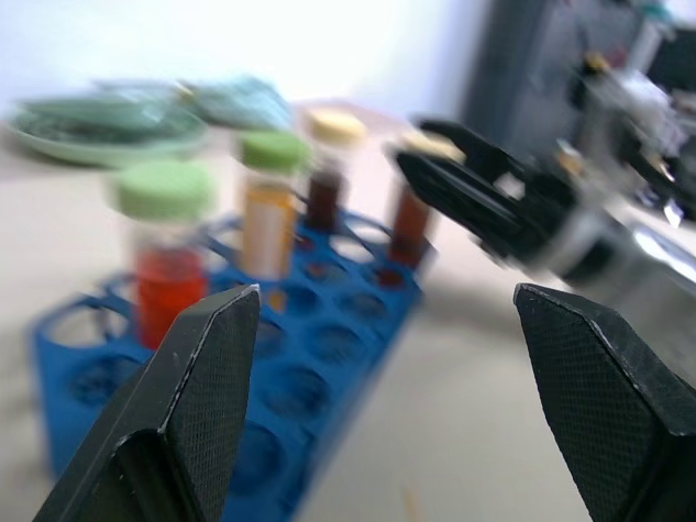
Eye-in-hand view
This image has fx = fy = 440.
- Give the depth of the surface at (207, 392) relative to the camera.
- 2.7 in
- What's the z-distance of the surface at (609, 440) from the camera?
- 2.7 in
- The surface at (475, 148): how much farther than the surface at (230, 309)?
- 8.2 in
- Is the surface at (291, 369) farther from the camera than the surface at (283, 262), or is it the other way around?
- the surface at (283, 262)
- The surface at (302, 342) is how far from the camera?
- 8.0 in
- how far is the surface at (291, 369) from the surface at (283, 262) in real life
- 2.9 in
- What is the direct line distance between the surface at (609, 440) and the surface at (230, 309)?
- 2.7 in
